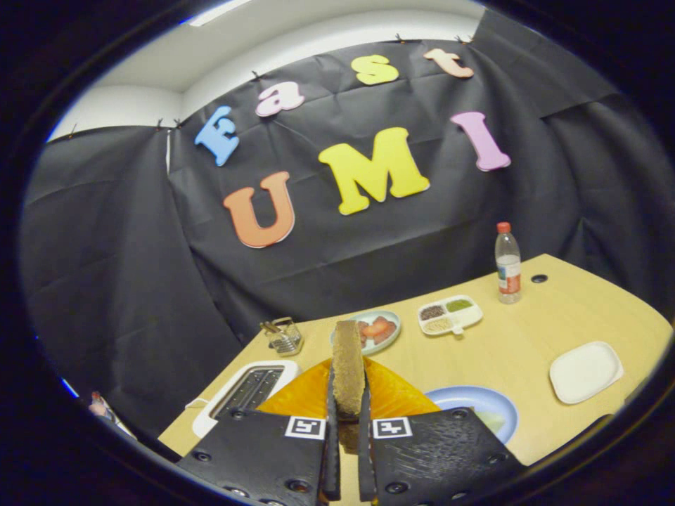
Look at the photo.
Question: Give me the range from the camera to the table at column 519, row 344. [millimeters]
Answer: Close to 299 millimeters.

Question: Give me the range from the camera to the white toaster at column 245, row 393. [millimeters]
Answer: Close to 236 millimeters.

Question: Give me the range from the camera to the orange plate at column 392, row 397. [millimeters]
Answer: Close to 83 millimeters.

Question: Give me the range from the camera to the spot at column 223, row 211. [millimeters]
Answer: Close to 930 millimeters.

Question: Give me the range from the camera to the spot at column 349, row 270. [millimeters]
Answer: Close to 870 millimeters.

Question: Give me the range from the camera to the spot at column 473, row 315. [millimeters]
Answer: Close to 462 millimeters.

